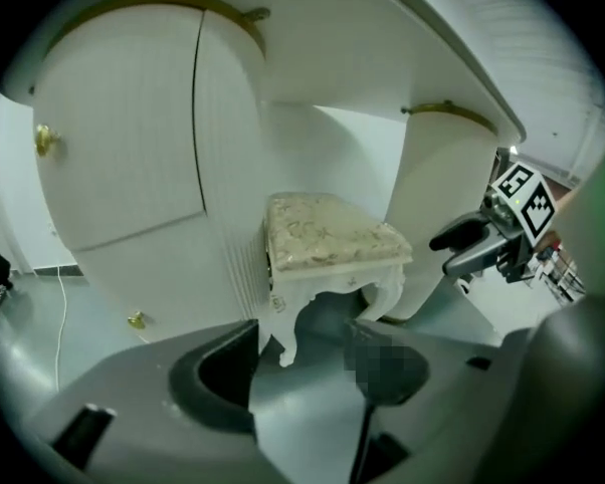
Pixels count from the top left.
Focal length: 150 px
What's the range from the camera to the surface at (x=391, y=208)?
A: 27 cm
B: 77 cm
C: 45 cm
C: 45 cm

Calculate the distance from the surface at (x=309, y=364) to the surface at (x=391, y=208).
A: 57 cm
B: 40 cm
C: 28 cm
D: 19 cm
A: 57 cm

Range to the surface at (x=255, y=225)?
A: 17 cm
B: 41 cm
C: 26 cm
C: 26 cm

How far does the surface at (x=215, y=207) lie from the point of view of this shot?
A: 9 cm
B: 49 cm
C: 16 cm
D: 28 cm
C: 16 cm

What's the distance to the surface at (x=251, y=185) from the camera position?
A: 39 cm
B: 69 cm
C: 23 cm
C: 23 cm

